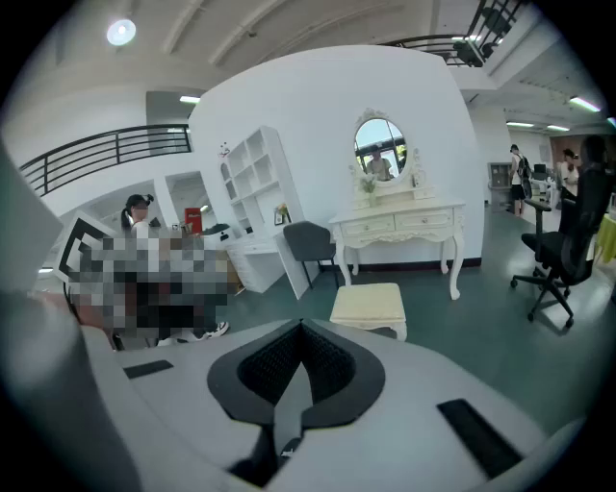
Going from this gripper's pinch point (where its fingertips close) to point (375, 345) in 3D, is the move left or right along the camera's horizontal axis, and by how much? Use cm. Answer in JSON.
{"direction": "right", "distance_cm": 4.4}

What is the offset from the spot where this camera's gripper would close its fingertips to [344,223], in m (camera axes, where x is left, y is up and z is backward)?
(-0.293, 0.246, -0.985)

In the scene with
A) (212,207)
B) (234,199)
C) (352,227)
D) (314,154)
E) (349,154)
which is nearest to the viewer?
(352,227)

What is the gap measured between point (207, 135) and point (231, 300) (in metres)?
2.87

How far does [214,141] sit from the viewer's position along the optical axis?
1893 mm

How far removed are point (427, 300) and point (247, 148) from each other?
92.55 inches

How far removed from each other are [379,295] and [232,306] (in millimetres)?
1876

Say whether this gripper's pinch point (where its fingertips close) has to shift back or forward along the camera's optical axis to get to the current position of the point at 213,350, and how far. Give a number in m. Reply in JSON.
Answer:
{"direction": "back", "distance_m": 0.047}

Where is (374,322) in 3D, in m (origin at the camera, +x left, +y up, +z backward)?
(-0.313, -0.341, -0.595)

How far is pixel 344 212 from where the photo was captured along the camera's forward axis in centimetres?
130.3

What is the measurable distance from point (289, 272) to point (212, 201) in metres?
2.35

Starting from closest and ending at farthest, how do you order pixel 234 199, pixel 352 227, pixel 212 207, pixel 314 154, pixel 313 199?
pixel 352 227, pixel 314 154, pixel 313 199, pixel 234 199, pixel 212 207

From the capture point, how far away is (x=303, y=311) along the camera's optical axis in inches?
53.71

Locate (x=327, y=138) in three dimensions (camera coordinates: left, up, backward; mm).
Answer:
(-204, 1066, -1216)

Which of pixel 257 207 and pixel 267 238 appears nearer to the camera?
pixel 267 238

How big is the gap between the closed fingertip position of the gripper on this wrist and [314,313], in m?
1.32

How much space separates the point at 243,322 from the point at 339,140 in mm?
2117

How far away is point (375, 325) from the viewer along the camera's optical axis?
1.965 ft

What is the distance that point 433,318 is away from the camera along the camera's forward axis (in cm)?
82.0

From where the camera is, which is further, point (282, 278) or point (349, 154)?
point (282, 278)

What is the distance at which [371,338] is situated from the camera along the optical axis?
0.241 feet

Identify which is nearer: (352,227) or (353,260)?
(352,227)

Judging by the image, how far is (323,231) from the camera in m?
1.22

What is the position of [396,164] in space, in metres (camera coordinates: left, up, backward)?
(-0.777, 0.731, -1.054)

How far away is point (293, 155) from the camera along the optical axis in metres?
1.46

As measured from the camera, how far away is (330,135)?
46.69 inches

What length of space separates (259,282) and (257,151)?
5.405 ft
